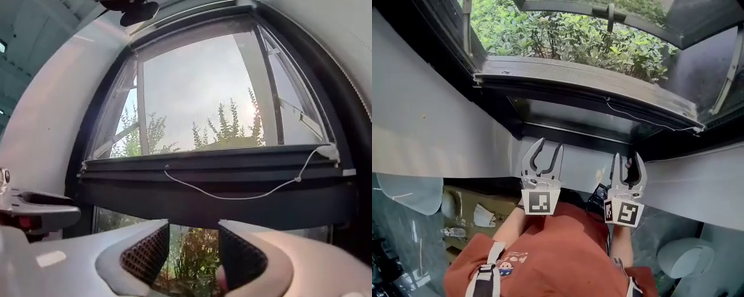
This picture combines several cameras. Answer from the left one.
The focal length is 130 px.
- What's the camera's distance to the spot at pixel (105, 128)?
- Roughly 48.8 centimeters from the viewpoint.
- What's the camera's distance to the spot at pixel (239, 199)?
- Roughly 17.5 centimeters from the viewpoint.
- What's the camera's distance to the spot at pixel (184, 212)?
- Roughly 20.2 centimeters from the viewpoint.
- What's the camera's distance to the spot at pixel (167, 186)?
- Roughly 22.7 centimeters from the viewpoint.
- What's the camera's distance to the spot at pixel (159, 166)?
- Roughly 24.5 centimeters from the viewpoint.
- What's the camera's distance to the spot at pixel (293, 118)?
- Roughly 33.2 centimeters from the viewpoint.
